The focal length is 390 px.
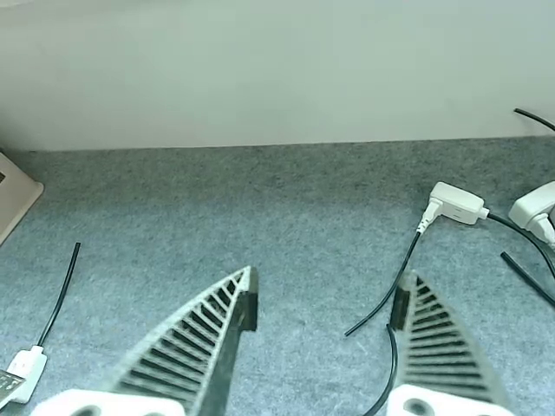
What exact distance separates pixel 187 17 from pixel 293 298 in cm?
30.5

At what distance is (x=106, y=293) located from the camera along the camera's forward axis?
462mm

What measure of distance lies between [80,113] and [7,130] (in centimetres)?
17.4

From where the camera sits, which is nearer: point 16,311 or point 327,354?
point 327,354

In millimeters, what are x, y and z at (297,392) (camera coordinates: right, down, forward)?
(9, 163, 349)

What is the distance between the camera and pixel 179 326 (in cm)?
10.1

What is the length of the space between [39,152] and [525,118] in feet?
2.366

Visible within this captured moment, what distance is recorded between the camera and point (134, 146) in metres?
0.602

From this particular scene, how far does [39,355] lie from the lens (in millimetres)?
425

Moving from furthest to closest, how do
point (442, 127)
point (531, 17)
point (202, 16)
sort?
point (442, 127) > point (202, 16) > point (531, 17)

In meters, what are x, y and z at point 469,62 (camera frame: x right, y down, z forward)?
(0.177, -0.142, 0.381)

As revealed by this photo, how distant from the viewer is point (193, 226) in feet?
1.601

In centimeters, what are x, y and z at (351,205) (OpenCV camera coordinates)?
(7.4, -0.3, 44.8)

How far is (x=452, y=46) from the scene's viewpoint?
1.213 feet

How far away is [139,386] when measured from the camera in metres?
0.085

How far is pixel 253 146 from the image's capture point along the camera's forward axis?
0.544 meters

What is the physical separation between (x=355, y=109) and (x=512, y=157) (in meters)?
0.180

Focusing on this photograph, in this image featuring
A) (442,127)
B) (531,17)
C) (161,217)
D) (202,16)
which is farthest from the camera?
(161,217)

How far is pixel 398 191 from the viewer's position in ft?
1.455

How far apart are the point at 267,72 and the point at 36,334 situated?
40.0 cm

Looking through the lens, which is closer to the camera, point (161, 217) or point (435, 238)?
point (435, 238)
